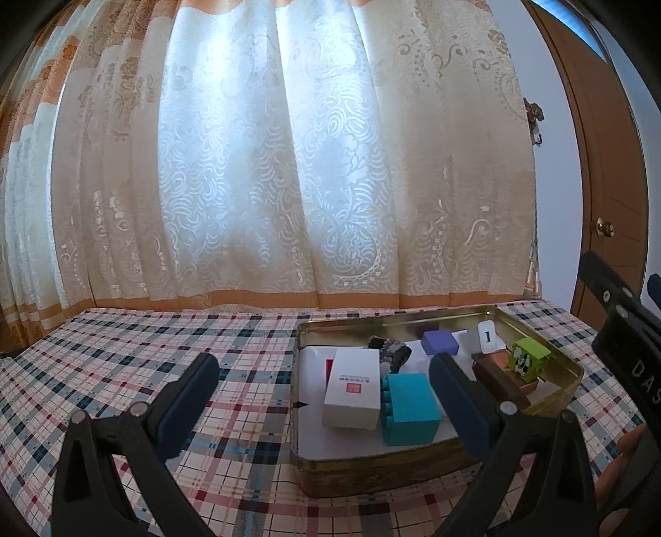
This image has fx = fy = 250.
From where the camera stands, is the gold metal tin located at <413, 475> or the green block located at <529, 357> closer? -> It looks like the gold metal tin is nearer.
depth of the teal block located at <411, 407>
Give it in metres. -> Roughly 0.173 m.
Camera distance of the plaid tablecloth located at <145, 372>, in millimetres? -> Somewhere near 263 mm.
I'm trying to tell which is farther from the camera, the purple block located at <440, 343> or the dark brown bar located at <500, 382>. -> The purple block is the more distant one.
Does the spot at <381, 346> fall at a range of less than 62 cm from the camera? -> Yes.
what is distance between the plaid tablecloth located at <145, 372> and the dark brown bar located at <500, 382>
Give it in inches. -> Around 16.6 in.
